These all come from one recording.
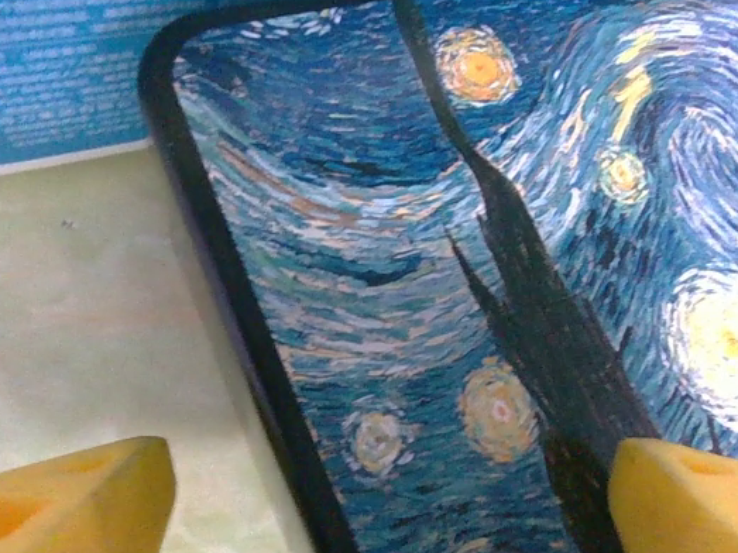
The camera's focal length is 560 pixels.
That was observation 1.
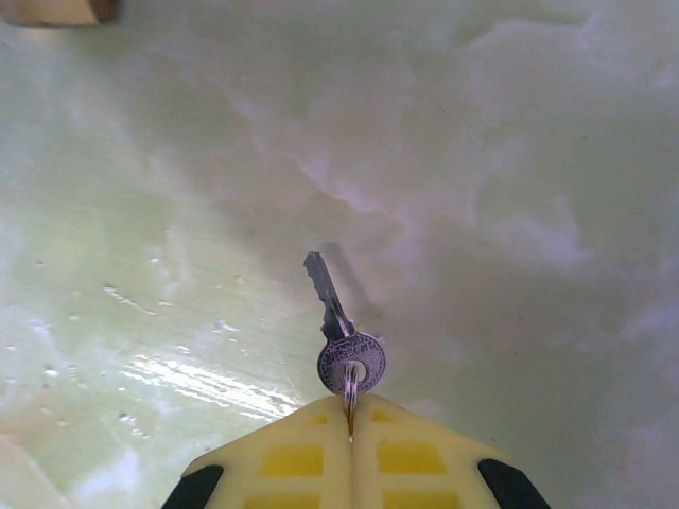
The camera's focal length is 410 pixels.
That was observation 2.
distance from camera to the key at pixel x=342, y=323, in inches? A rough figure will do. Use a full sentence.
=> Measured from the camera, the key at pixel x=342, y=323 is 4 inches away.
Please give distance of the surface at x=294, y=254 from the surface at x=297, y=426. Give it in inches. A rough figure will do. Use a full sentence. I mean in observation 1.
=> The surface at x=297, y=426 lies at a distance from the surface at x=294, y=254 of about 1 inch.
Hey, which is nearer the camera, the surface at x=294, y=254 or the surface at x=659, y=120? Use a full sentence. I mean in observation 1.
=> In the depth comparison of the surface at x=294, y=254 and the surface at x=659, y=120, the closer one is the surface at x=294, y=254.
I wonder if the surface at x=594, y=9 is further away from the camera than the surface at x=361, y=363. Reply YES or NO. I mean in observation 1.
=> YES
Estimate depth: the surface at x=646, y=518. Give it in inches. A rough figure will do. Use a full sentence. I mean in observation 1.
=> Measured from the camera, the surface at x=646, y=518 is 3 inches away.
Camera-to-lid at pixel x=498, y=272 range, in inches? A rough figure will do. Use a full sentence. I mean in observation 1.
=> The lid at pixel x=498, y=272 sits 4 inches from the camera.
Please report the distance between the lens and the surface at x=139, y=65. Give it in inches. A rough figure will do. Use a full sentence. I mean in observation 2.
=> The distance from the camera to the surface at x=139, y=65 is 4 inches.
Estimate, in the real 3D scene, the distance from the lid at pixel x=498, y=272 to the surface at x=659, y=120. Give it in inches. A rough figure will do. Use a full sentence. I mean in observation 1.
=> The real-world distance between the lid at pixel x=498, y=272 and the surface at x=659, y=120 is approximately 2 inches.
